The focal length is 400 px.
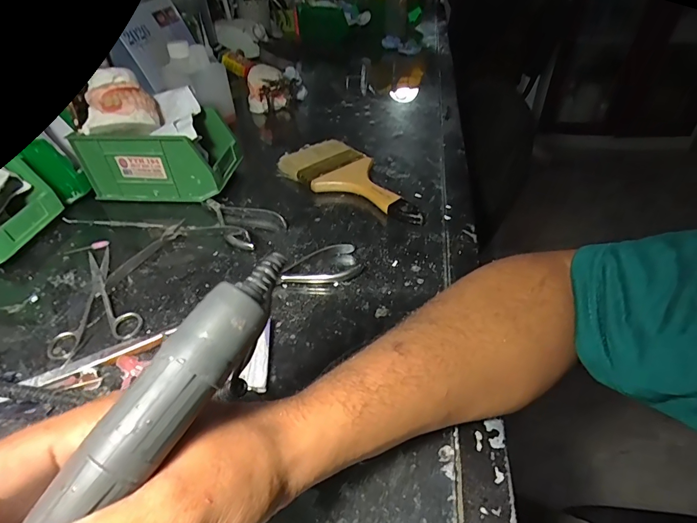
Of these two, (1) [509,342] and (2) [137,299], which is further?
(2) [137,299]

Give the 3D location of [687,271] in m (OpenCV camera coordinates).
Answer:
(0.183, 0.006, 0.215)

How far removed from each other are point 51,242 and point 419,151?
0.49 meters

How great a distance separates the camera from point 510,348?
0.811 feet

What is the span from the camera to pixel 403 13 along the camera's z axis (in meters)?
1.37

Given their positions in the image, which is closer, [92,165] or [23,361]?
[23,361]

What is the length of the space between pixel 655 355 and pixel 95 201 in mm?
596

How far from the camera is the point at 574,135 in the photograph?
7.041ft

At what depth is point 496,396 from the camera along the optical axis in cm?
24.8

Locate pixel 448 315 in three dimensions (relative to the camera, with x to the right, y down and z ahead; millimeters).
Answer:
(63, 34, 252)

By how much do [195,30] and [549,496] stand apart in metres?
1.42

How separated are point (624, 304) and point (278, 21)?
1345mm

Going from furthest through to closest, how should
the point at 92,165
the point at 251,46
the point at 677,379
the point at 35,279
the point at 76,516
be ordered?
the point at 251,46, the point at 92,165, the point at 35,279, the point at 677,379, the point at 76,516

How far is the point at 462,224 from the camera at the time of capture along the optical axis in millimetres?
449

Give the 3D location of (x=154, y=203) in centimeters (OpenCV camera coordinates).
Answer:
(-25.4, -7.6, 52.1)

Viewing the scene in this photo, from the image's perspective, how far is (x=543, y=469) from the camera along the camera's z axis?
40.38 inches

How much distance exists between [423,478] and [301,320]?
0.521ft

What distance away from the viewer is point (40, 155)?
47.4cm

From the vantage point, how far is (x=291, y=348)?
0.33 meters

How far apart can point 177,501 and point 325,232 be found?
33.5 cm

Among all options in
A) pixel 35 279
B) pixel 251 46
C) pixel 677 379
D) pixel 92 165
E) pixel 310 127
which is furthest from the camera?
pixel 251 46

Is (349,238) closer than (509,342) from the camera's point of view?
No

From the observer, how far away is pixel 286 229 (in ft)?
1.48
